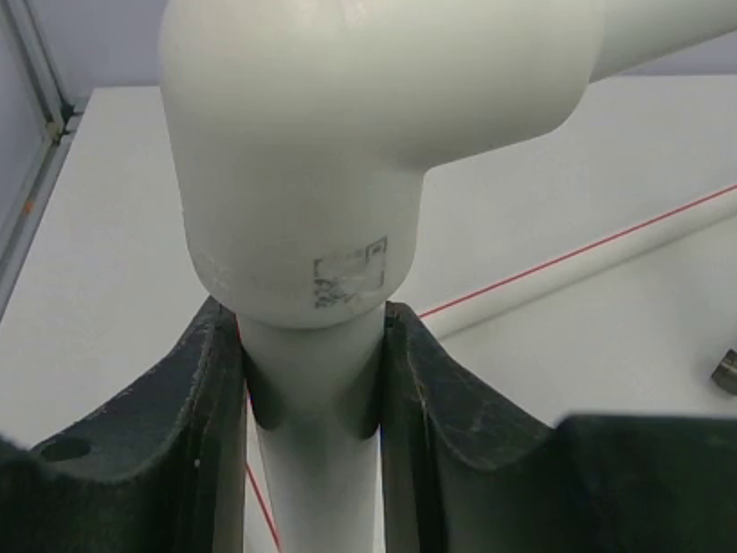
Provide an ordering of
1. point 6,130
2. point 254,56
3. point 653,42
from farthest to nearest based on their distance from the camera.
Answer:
1. point 6,130
2. point 653,42
3. point 254,56

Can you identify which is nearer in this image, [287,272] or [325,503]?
[287,272]

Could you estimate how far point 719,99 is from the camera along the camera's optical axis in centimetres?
68.3

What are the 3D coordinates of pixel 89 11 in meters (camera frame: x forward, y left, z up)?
(0.641, 0.265, 0.251)

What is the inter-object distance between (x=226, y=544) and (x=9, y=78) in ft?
2.173

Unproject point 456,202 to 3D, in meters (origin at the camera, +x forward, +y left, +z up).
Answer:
(0.596, -0.073, 0.062)

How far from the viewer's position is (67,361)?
1.629 ft

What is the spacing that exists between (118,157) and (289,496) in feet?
1.804

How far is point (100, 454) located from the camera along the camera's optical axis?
72mm

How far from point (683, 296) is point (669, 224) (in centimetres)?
7.3

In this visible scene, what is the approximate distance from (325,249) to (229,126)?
0.069 feet

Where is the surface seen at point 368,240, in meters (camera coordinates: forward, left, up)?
(0.096, 0.000, 0.005)

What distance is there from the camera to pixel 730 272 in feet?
1.800

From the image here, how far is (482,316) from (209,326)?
0.413 m

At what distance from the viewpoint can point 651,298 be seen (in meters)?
0.533

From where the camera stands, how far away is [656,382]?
0.488m

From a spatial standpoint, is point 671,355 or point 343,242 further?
point 671,355

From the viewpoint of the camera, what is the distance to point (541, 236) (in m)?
0.572

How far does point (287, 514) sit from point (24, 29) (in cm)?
63.4

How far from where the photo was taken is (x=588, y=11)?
3.48 inches

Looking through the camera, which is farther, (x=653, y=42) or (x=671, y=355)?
(x=671, y=355)

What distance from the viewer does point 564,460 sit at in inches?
1.58

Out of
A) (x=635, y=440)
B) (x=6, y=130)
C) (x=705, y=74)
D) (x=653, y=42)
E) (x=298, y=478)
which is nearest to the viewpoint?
(x=635, y=440)
